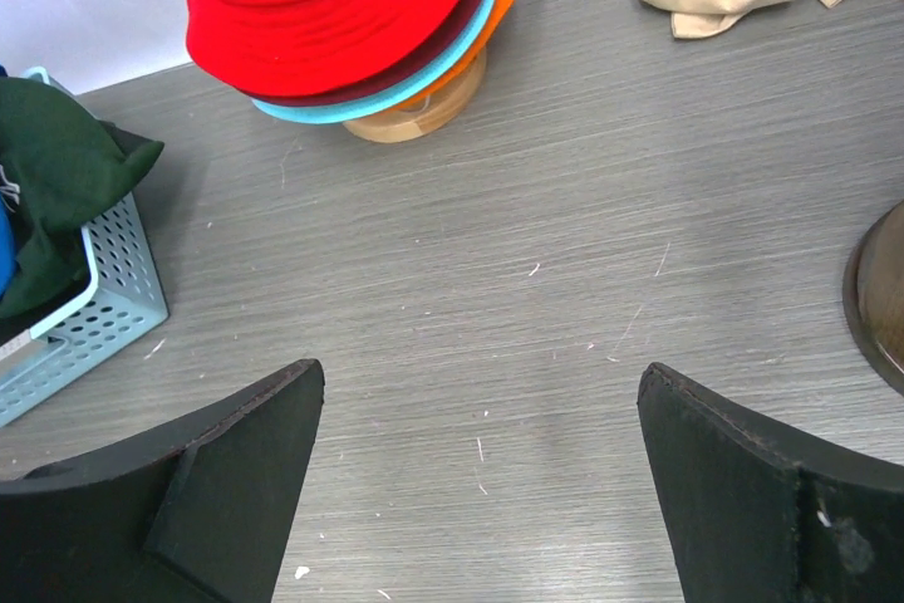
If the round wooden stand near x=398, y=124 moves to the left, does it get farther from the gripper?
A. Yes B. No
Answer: A
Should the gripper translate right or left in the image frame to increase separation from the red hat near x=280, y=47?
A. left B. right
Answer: B
